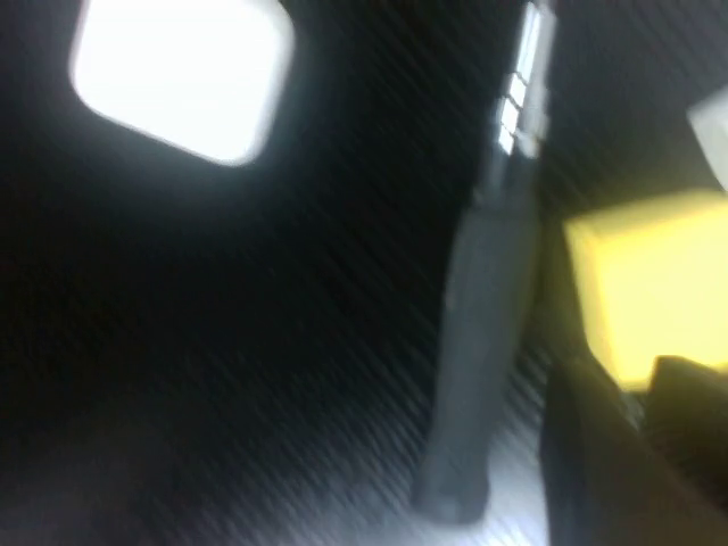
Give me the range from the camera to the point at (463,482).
19.7 cm
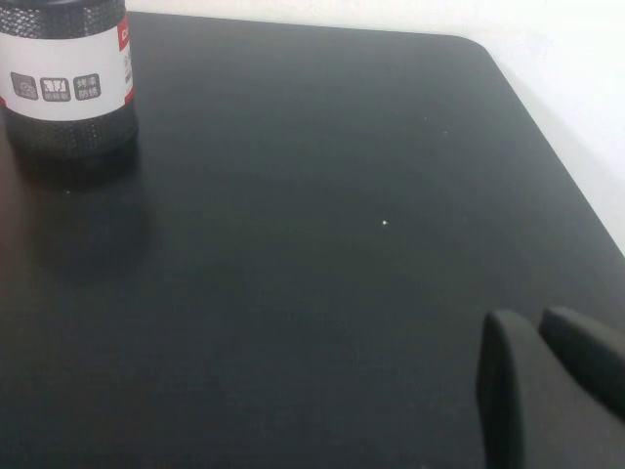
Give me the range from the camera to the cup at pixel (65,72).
34.6 cm
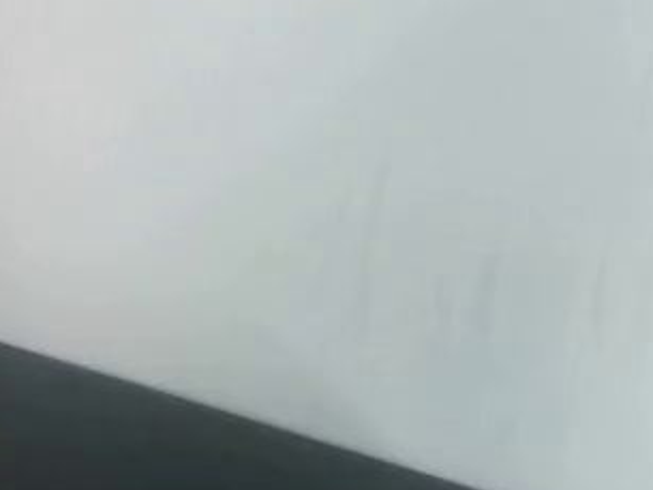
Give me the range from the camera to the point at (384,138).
55.7 cm
